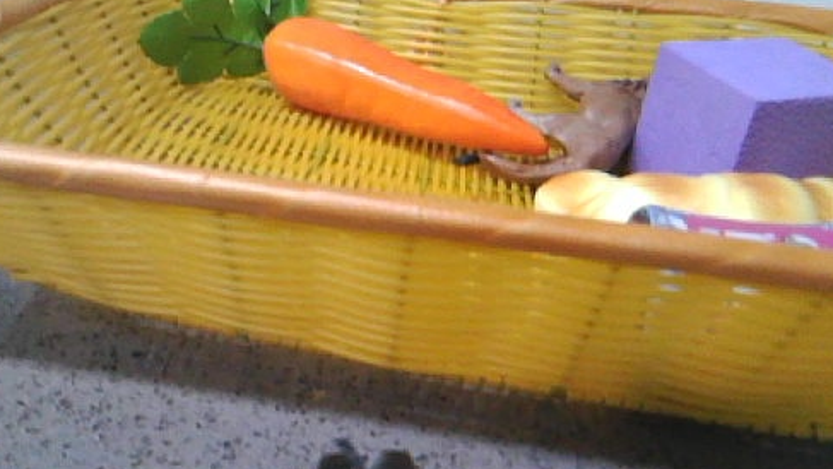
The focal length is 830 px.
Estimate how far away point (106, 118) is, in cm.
34.5
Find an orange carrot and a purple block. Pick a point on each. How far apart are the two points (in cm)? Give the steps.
Orange carrot: at (327, 69), depth ≈ 38.0 cm
Purple block: at (756, 105), depth ≈ 29.8 cm
Gap across the image ≈ 15.9 cm
Depth gap = 38.0 - 29.8 = 8.2 cm
Straight-line distance = √(gap across the image² + depth gap²) = √(15.9² + 8.2²) = 17.9 cm
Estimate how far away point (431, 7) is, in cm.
42.1
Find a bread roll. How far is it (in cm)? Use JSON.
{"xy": [592, 194], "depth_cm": 29.2}
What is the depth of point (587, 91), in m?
0.38
